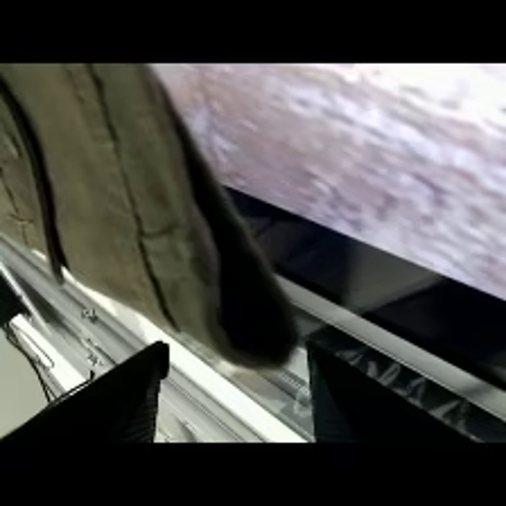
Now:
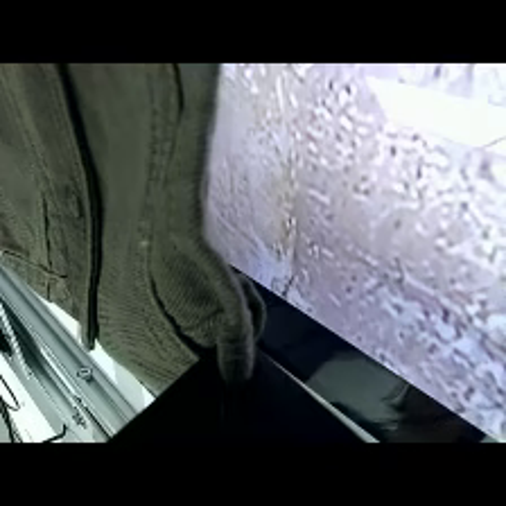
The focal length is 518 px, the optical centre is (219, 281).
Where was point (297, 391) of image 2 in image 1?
on the gripper
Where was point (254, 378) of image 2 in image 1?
on the gripper
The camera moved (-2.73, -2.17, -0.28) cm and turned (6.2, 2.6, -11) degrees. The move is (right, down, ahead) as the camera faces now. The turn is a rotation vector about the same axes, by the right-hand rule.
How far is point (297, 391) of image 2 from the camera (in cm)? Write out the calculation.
Match in image 1: it moves with the camera, so can't triangulate
Depth ≈ 12.7 cm
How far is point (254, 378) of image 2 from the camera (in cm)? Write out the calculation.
Match in image 1: it moves with the camera, so can't triangulate
Depth ≈ 13.3 cm
